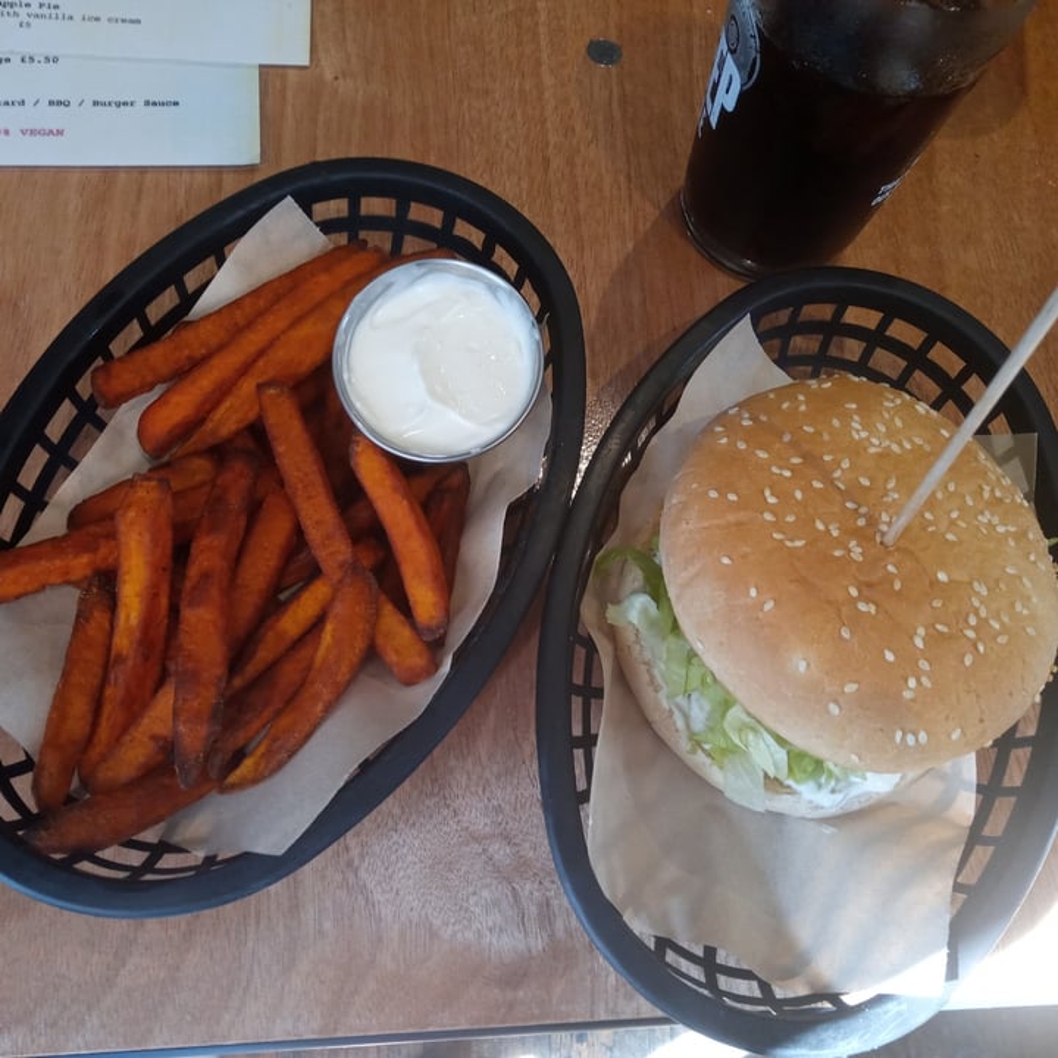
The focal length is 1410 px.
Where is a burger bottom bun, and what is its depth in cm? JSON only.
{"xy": [685, 748], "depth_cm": 40.3}
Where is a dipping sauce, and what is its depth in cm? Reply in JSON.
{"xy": [438, 359], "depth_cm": 40.3}
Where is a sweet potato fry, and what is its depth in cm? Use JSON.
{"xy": [209, 614], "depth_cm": 36.3}
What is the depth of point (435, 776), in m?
0.415
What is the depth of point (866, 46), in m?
0.379
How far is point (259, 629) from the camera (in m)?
0.384
